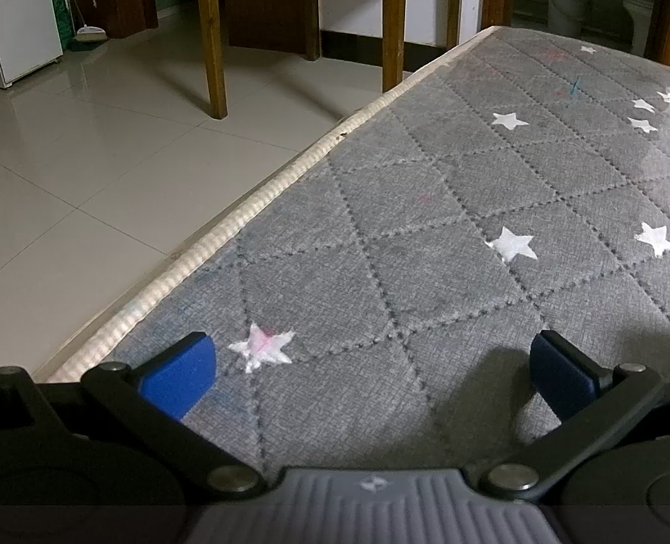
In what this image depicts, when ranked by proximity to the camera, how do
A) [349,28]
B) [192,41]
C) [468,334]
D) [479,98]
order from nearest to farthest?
[468,334], [479,98], [349,28], [192,41]

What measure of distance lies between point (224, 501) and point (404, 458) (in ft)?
0.276

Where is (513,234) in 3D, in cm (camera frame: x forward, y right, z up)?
(20.4, 7.9, 1.6)

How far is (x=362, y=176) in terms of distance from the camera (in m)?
0.242

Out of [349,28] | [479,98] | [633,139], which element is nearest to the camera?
[633,139]

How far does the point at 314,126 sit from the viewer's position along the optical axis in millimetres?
1692

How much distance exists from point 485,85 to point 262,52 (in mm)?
2333

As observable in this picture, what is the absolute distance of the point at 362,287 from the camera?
18.6 centimetres

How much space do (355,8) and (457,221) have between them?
218.2 cm

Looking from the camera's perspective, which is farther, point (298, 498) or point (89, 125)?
point (89, 125)

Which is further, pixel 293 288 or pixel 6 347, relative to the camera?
pixel 6 347

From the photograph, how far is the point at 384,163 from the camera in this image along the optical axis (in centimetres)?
25.0

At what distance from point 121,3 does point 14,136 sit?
1.488 metres

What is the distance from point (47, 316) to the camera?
1.047 m

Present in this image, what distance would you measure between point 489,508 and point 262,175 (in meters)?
1.468

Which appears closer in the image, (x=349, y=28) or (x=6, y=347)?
(x=6, y=347)

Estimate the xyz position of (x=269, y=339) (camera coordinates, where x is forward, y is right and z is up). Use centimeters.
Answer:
(17.0, -2.3, -2.4)

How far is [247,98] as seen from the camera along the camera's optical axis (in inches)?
75.22

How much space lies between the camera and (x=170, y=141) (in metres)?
1.658

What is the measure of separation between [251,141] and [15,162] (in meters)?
1.043

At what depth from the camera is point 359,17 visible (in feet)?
6.733

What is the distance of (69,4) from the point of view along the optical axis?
278.5 cm

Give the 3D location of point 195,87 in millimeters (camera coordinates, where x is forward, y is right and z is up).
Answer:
(2038, -653, 832)
